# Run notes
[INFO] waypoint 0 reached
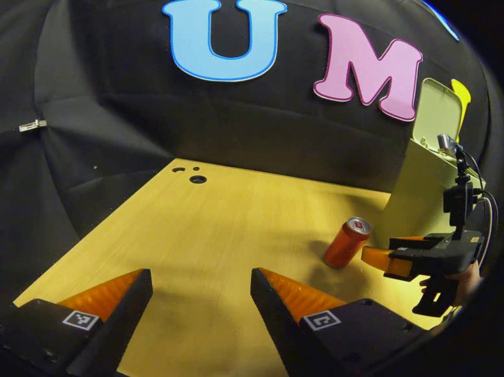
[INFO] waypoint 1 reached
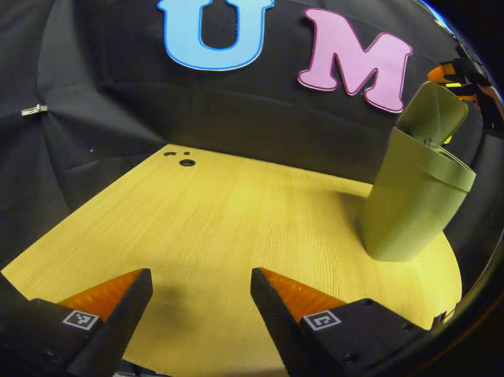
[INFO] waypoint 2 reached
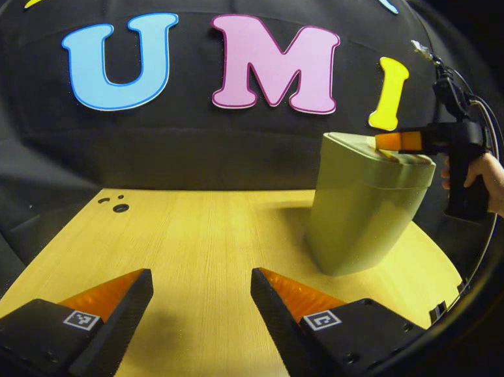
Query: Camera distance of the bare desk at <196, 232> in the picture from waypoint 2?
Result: approx. 20.3 inches
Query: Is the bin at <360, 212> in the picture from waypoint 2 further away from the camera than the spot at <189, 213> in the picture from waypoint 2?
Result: no
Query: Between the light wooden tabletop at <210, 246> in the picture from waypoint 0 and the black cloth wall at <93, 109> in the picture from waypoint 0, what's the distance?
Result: approx. 24.6 inches
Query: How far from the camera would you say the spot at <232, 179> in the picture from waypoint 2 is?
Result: approx. 26.1 inches
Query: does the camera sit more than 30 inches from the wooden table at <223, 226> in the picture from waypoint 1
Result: no
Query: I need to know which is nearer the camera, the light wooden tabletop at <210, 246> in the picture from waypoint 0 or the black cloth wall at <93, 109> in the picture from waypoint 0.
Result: the light wooden tabletop
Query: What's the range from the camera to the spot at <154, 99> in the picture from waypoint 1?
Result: approx. 22.5 inches
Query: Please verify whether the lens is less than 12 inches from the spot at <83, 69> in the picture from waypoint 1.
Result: no
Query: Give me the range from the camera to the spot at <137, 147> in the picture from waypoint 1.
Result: approx. 27.1 inches
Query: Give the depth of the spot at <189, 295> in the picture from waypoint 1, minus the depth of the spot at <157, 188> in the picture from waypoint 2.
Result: -14.9 inches
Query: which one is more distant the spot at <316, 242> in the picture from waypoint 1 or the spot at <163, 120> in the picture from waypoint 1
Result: the spot at <163, 120> in the picture from waypoint 1
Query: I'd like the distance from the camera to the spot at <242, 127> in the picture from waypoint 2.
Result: approx. 21.8 inches
